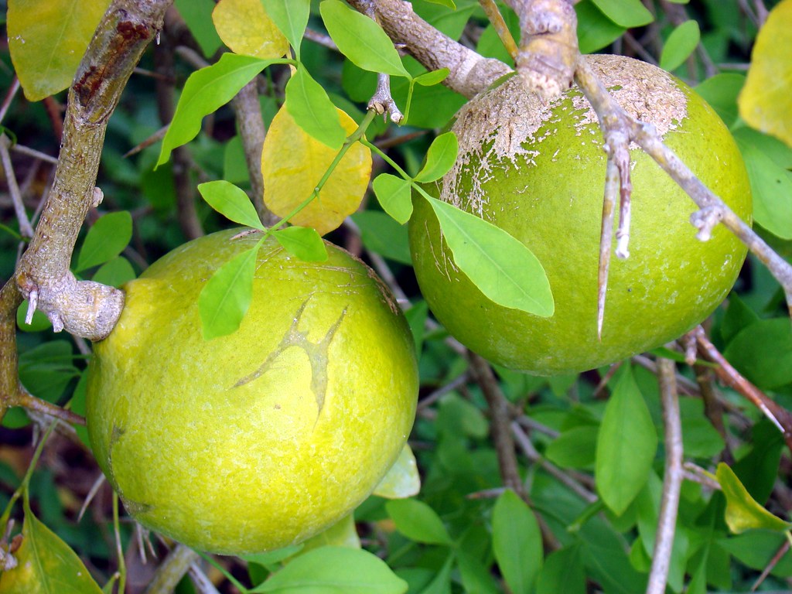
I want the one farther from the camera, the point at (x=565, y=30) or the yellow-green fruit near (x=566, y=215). The yellow-green fruit near (x=566, y=215).
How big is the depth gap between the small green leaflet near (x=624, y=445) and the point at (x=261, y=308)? Approx. 7.5 cm.
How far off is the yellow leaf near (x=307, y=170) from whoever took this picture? Approx. 31.5 cm.
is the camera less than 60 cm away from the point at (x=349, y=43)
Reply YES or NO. YES.
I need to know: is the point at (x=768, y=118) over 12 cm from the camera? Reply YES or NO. YES.
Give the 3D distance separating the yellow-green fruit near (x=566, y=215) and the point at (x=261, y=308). Approx. 8.1 cm.
